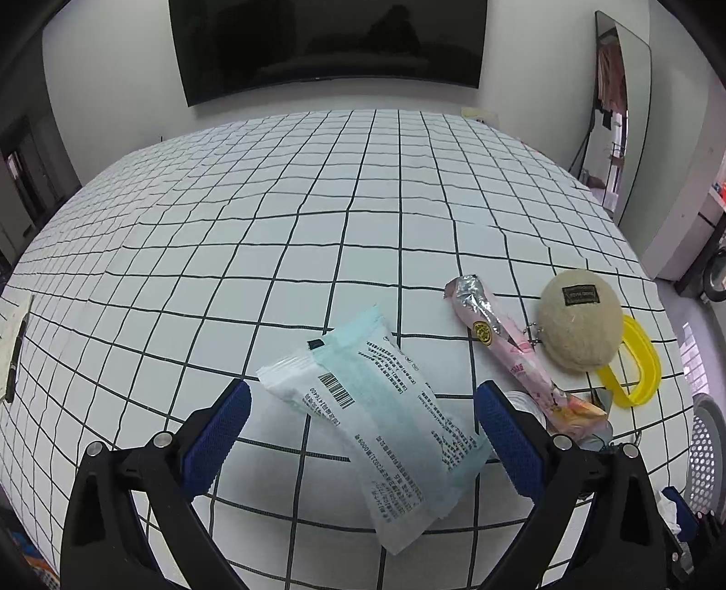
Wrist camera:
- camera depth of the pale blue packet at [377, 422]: 0.105 m
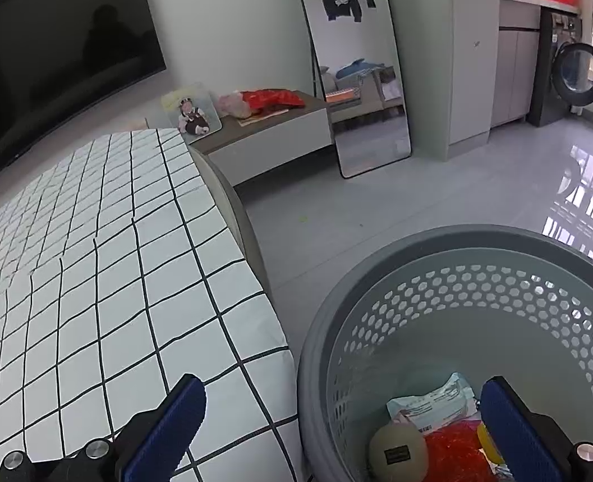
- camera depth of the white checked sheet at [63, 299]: 0.257 m
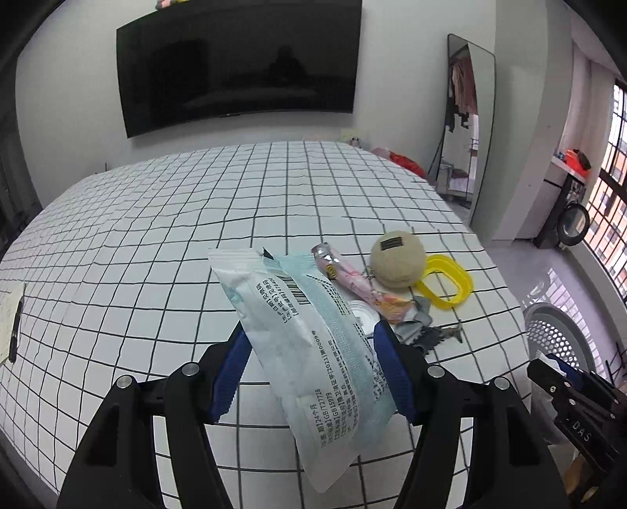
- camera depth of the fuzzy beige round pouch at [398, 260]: 0.238 m
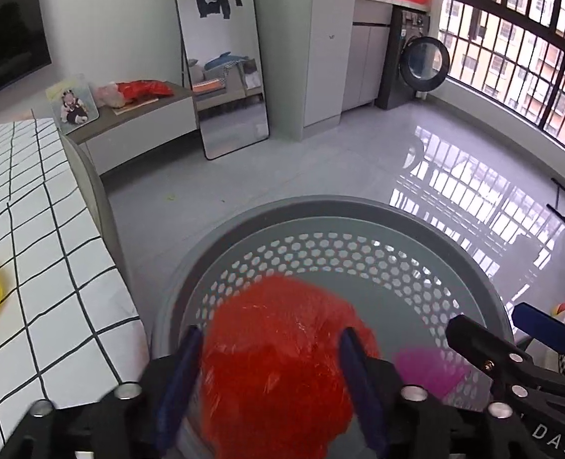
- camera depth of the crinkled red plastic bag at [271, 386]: 0.105 m
